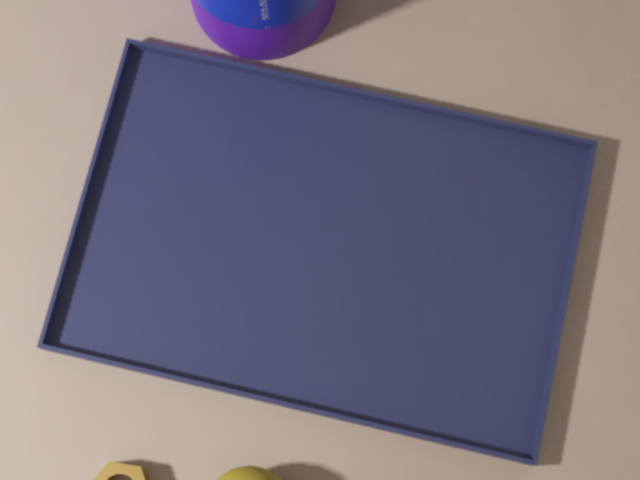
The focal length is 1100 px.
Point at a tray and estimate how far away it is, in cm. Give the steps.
Location: (325, 250)
Endpoints: (83, 189), (566, 304)
Apparent span = √((566 − 83)² + (304 − 189)²) = 497 px
Actual span ≈ 24.0 cm
Depth = focal length × actual span / apparent span = 1100 × 24.0 / 497 = 53.1 cm
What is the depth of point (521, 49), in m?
0.56
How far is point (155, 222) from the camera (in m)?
0.54
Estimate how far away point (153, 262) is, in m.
0.53
